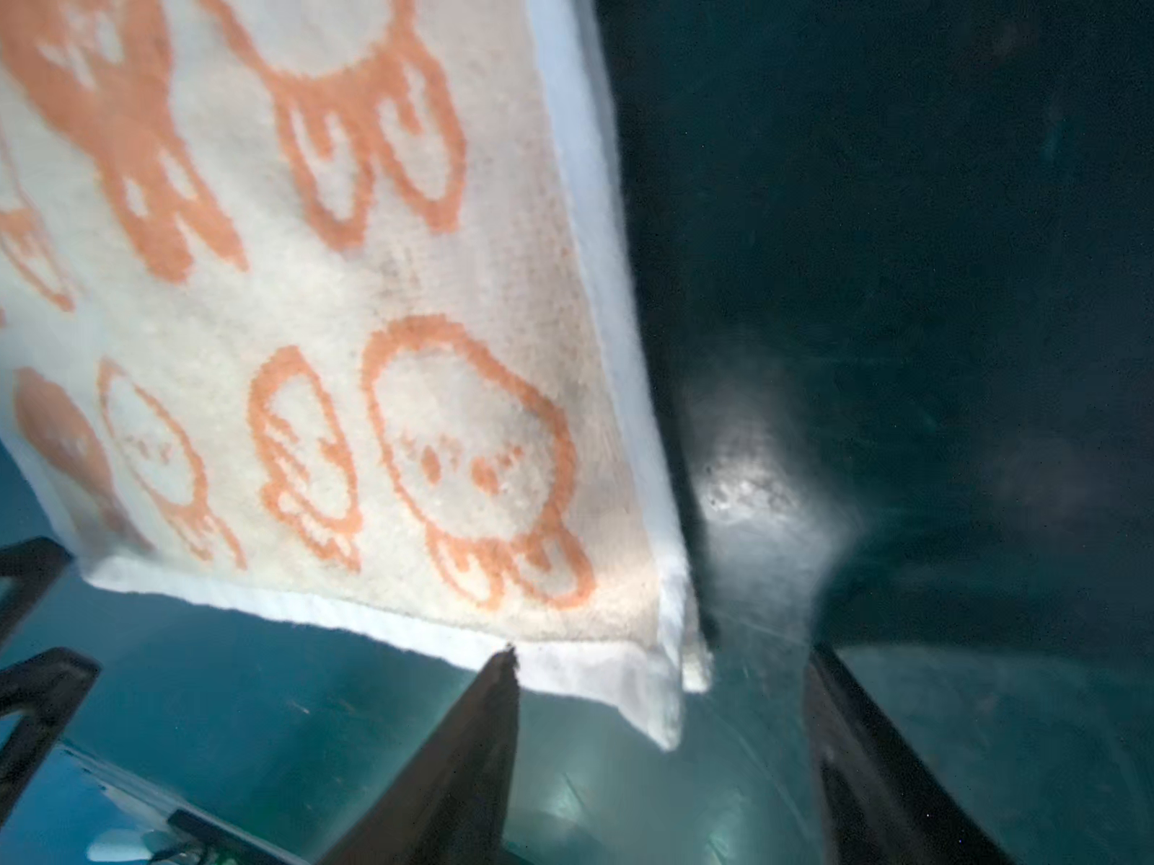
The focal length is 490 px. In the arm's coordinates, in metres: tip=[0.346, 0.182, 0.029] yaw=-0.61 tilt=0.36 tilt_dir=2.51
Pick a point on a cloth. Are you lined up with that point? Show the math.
Cloth: pixel (298, 352)
Going straight down, the gripper lands at: (656, 645)
Offset right in the image ≈ -0.079 m
Offset up in the image ≈ 0.051 m
Image right, in the arm's axes = (cos(yaw), sin(yaw)) = (cos(-0.61), sin(-0.61)) = (0.820, -0.573)
Image up, in the arm's axes = (-sin(yaw), cos(yaw)) = (0.573, 0.820)
Move = offset right * image right + offset up * image up = -0.079 * (0.820, -0.573) + 0.051 * (0.573, 0.820) = (-0.036, 0.087) m
Goal = tip + move = (0.346, 0.182) + (-0.036, 0.087) = (0.310, 0.269) m
Length of the move = sqrt((-0.036)^2 + 0.087^2) = 0.094 m
Lined up (within 0.02 m)? 0.094 >= 0.02, so no
